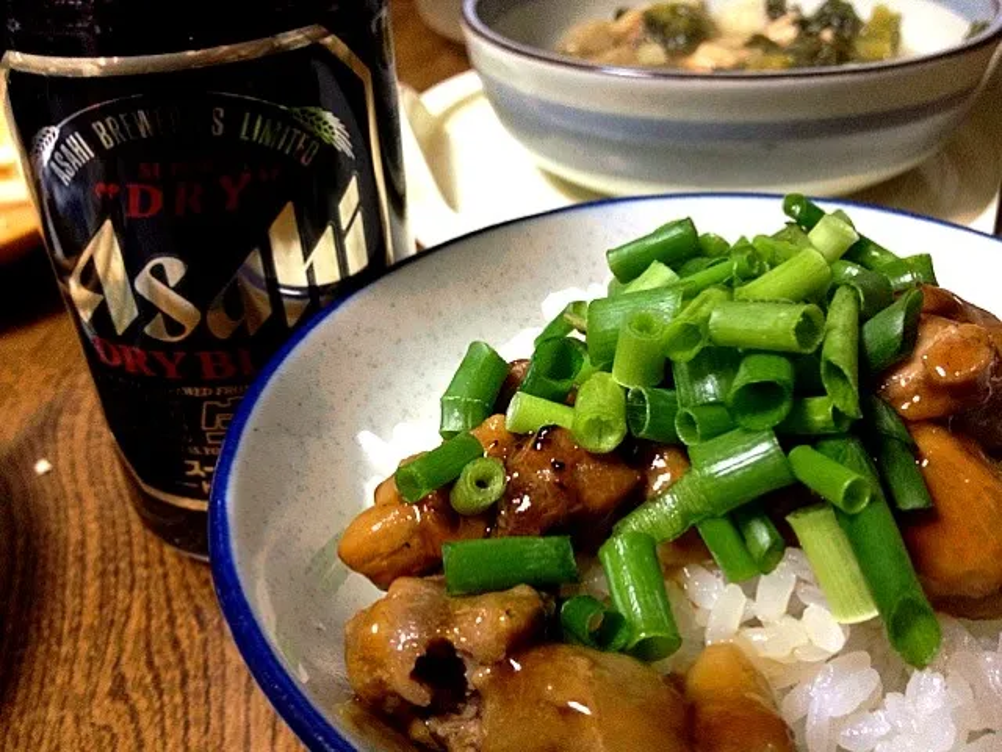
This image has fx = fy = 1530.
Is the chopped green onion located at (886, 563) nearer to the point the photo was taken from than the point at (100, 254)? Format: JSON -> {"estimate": true}
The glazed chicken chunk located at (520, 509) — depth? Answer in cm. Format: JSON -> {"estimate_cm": 21.3}
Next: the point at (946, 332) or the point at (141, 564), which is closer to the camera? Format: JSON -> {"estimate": "point at (946, 332)"}
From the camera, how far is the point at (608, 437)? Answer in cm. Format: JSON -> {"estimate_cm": 21.7}
